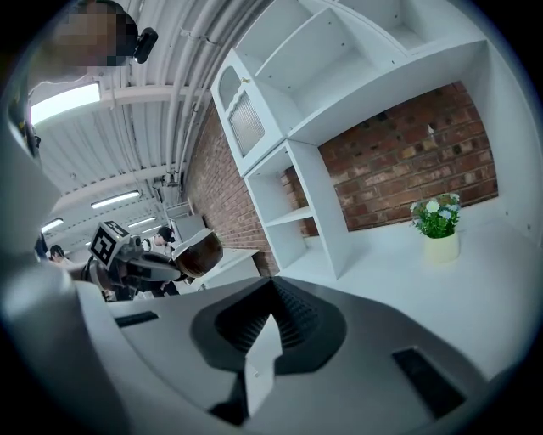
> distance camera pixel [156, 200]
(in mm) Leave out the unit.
3243
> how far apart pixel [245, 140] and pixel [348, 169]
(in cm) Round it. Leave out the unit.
49
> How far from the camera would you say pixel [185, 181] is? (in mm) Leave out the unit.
2967
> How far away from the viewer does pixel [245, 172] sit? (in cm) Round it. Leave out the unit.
56
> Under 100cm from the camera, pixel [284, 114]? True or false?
true
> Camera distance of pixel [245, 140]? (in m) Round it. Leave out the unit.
0.51
